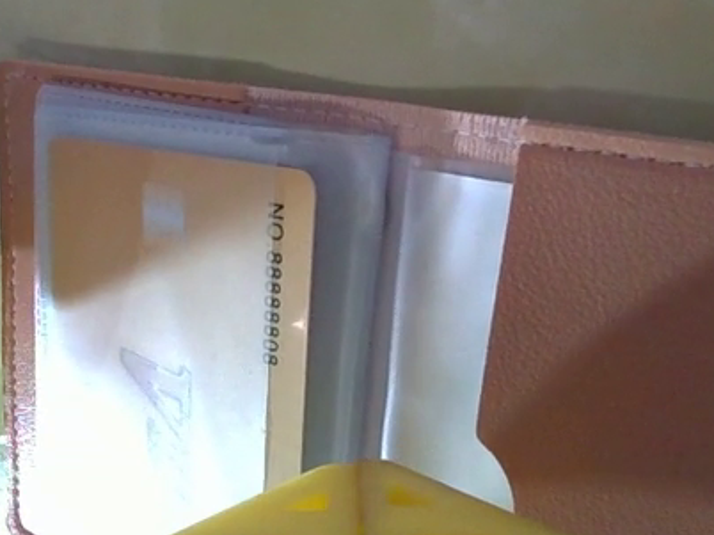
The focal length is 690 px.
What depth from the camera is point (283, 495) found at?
82 millimetres

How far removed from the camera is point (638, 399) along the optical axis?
8.6cm

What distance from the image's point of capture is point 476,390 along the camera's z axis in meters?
0.102

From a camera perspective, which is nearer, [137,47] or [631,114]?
[631,114]

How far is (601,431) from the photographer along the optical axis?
0.089 metres

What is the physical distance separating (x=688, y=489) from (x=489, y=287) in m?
0.035

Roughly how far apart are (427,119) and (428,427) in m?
0.046

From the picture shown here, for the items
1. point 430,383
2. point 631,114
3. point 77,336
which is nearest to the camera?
point 631,114

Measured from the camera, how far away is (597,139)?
0.085 meters

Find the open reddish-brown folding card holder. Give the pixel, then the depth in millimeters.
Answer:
(695,384), 83 millimeters

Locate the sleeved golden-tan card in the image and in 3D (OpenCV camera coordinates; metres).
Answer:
[171,313], at (-0.030, 0.007, 0.113)

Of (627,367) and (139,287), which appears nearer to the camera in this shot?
(627,367)

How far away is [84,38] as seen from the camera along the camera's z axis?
0.124 metres

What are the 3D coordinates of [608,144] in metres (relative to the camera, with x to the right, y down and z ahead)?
(0.031, -0.015, 0.085)

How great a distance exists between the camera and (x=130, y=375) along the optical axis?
0.122 metres

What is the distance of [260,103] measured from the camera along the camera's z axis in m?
0.109

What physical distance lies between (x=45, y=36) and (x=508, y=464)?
11.2cm

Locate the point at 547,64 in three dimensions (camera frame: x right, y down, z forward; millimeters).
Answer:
(25, -26, 88)
